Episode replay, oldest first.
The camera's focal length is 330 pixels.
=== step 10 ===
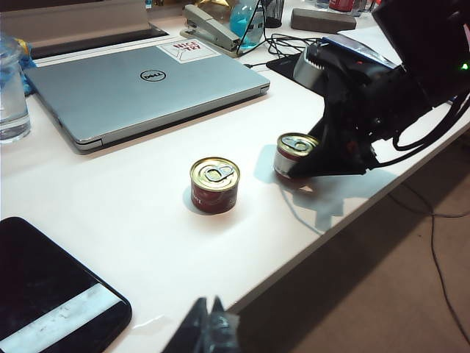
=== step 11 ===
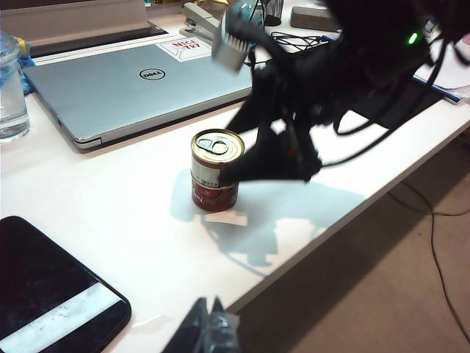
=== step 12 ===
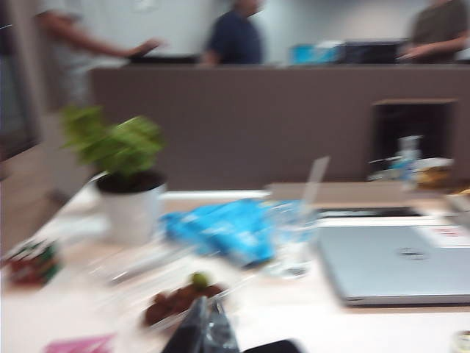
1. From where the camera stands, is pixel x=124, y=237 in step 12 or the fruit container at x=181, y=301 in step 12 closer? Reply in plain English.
Measured from the camera, the closer of pixel x=124, y=237 in step 12 and the fruit container at x=181, y=301 in step 12 is the fruit container at x=181, y=301 in step 12.
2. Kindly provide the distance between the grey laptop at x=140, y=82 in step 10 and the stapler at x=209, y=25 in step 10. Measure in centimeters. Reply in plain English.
The direct distance between the grey laptop at x=140, y=82 in step 10 and the stapler at x=209, y=25 in step 10 works out to 25.5 centimetres.
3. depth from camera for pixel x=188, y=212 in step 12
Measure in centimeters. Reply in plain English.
From the look of it, pixel x=188, y=212 in step 12 is 81.2 centimetres from the camera.
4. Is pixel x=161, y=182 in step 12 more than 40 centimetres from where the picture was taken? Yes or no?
Yes
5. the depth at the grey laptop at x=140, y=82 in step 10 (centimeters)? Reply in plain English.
The camera is separated from the grey laptop at x=140, y=82 in step 10 by 52.6 centimetres.
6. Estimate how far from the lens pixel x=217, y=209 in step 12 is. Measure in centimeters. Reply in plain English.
The range from the camera to pixel x=217, y=209 in step 12 is 74.4 centimetres.
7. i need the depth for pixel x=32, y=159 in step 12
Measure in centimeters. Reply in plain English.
The camera is separated from pixel x=32, y=159 in step 12 by 355.9 centimetres.
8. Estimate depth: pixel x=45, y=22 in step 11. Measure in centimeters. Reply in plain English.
From the lens, pixel x=45, y=22 in step 11 is about 64.7 centimetres away.
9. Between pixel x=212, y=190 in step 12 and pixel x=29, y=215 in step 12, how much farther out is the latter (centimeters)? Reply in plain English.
From the viewpoint, pixel x=29, y=215 in step 12 is farther than pixel x=212, y=190 in step 12 by approximately 136.4 centimetres.
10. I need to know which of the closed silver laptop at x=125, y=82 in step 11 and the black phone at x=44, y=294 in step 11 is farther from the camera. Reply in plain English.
Of the closed silver laptop at x=125, y=82 in step 11 and the black phone at x=44, y=294 in step 11, the one farther from the camera is the closed silver laptop.
